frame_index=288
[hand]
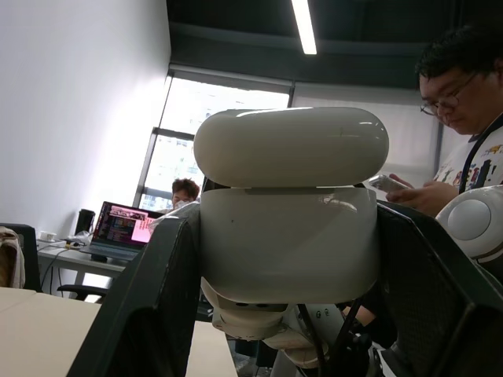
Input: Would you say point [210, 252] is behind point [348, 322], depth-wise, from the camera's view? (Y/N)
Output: N
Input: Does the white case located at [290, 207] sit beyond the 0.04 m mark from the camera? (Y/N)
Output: Y
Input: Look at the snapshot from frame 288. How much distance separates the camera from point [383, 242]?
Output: 0.087 m
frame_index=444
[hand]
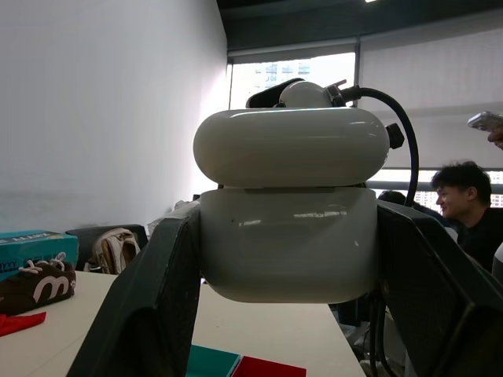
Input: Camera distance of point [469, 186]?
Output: 1.181 m
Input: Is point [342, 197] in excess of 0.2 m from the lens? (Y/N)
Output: N
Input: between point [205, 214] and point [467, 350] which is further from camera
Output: Point [205, 214]
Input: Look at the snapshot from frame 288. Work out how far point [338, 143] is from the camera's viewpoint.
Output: 0.080 m
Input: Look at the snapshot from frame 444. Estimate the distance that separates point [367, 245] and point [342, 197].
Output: 0.015 m
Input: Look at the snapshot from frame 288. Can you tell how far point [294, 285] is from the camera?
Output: 0.082 m
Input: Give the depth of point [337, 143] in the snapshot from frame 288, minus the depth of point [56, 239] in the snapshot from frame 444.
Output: -0.710 m
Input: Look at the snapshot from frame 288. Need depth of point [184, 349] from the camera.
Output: 0.073 m
